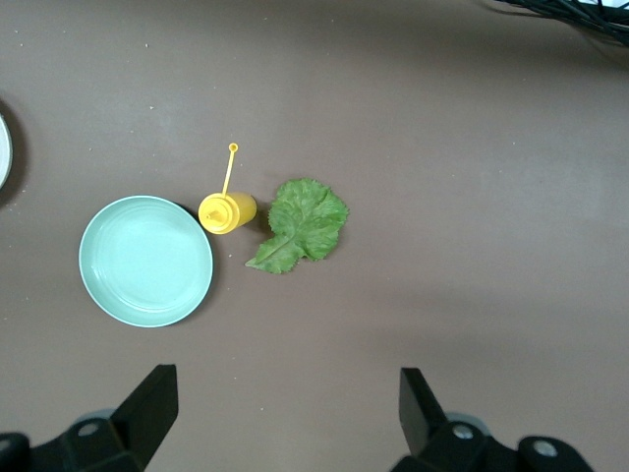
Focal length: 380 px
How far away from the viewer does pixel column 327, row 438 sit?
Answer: It's roughly 61.4 cm from the lens.
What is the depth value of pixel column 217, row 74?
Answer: Approximately 55.6 cm.
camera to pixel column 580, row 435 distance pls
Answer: About 60.7 cm from the camera.
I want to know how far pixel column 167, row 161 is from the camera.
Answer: I'd estimate 57.1 cm.
